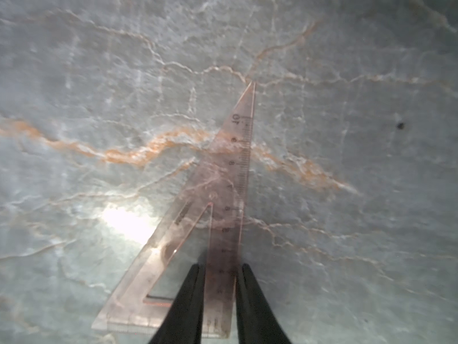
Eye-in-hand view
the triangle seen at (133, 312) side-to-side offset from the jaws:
Left by 45 mm.
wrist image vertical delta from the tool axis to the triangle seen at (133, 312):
Down by 21 mm.
